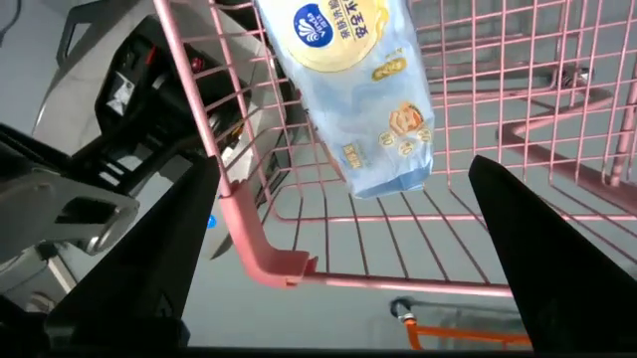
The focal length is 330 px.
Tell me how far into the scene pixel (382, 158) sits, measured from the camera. 22.1 cm
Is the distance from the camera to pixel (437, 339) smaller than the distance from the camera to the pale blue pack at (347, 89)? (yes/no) No
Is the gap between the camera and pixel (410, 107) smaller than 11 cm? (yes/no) No
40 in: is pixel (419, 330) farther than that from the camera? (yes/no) Yes
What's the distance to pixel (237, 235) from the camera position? 23.8 cm
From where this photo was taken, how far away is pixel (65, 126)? 81.8 cm
